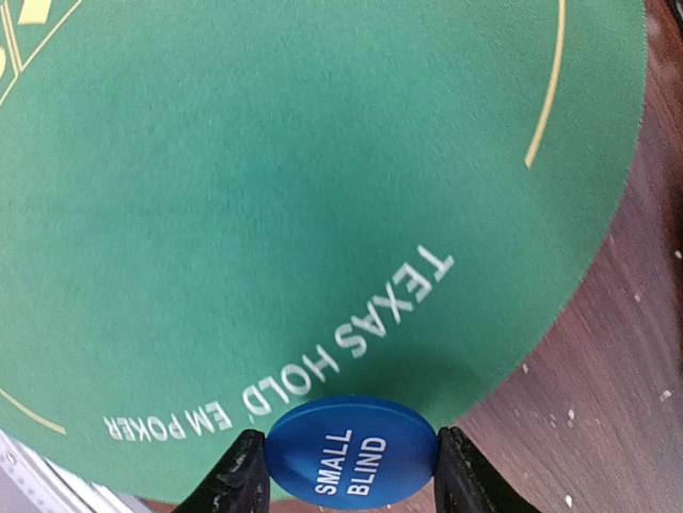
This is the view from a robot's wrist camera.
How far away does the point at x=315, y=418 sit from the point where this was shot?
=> 81 mm
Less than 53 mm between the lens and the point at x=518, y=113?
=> No
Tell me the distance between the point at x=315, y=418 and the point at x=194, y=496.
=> 34 mm
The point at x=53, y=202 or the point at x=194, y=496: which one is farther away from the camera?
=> The point at x=53, y=202
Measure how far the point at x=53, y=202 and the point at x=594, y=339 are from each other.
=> 210 mm
